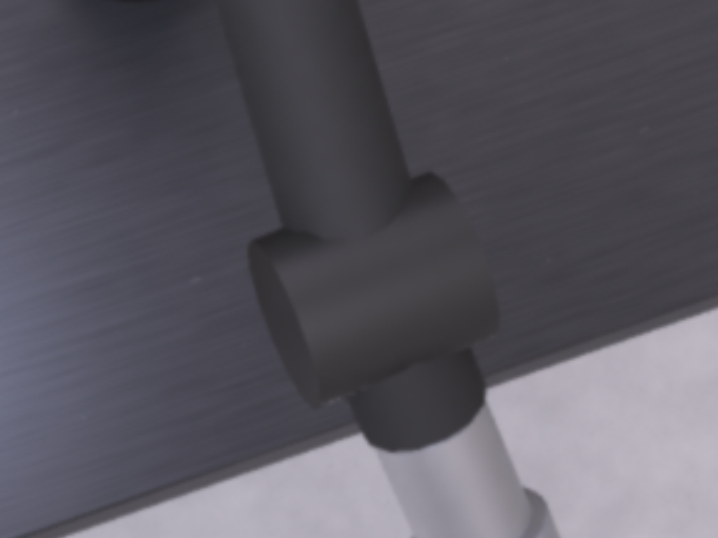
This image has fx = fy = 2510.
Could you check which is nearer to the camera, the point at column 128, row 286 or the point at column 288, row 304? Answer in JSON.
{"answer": "point at column 288, row 304"}
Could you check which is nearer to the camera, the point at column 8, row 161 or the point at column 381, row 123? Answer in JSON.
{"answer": "point at column 381, row 123"}
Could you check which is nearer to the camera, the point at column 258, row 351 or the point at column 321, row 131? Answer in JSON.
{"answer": "point at column 321, row 131"}
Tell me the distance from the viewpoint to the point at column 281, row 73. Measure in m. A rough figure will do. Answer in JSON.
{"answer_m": 1.10}
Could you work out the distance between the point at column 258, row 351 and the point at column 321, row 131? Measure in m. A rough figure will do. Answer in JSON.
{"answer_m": 0.37}
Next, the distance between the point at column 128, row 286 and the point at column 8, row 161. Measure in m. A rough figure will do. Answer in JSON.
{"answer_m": 0.11}
